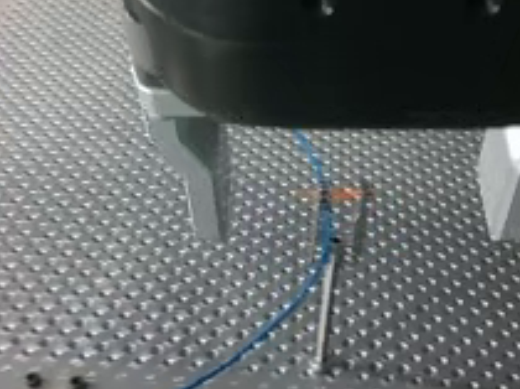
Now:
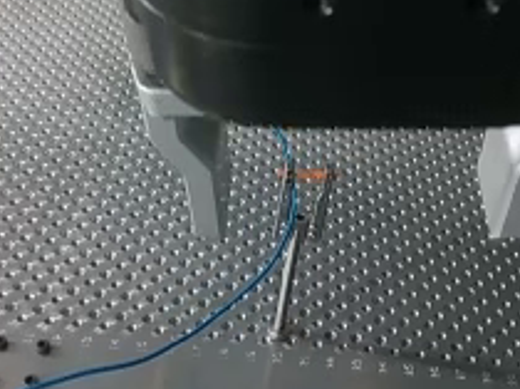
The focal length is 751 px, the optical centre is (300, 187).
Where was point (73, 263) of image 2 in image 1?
[107, 296]
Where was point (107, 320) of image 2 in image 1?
[142, 355]
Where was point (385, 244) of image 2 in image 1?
[430, 267]
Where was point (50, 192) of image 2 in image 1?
[85, 223]
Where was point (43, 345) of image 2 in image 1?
[77, 382]
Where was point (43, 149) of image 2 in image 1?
[78, 181]
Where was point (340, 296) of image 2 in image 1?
[384, 324]
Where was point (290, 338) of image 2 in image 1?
[333, 370]
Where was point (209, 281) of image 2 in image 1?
[246, 311]
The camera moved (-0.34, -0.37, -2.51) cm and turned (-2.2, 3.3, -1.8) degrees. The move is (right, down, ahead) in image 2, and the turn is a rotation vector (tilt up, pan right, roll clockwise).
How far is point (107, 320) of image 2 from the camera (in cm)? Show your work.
In image 1: (142, 355)
Lens distortion: small
Without the rotation = (142, 355) rotated by (2.2, -3.3, 1.8) degrees = (93, 321)
Parallax in x = 93 - 107 = -14 px
Pixels from centre = 93 - 300 = -207 px
Depth = (focal length * move right - pixels from centre * move ahead) / parallax = (751 * (-0.34) - (-207) * (-2.51)) / (-14) = (-255.34 - 519.57) / (-14) = -774.91 / (-14) = 55.4 cm
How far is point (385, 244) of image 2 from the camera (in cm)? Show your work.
In image 1: (430, 267)
Lens distortion: small
Without the rotation = (430, 267) rotated by (2.2, -3.3, 1.8) degrees = (383, 241)
Parallax in y = 241 - 244 = -3 px, too small to triangulate
Depth ~ 66.4 cm
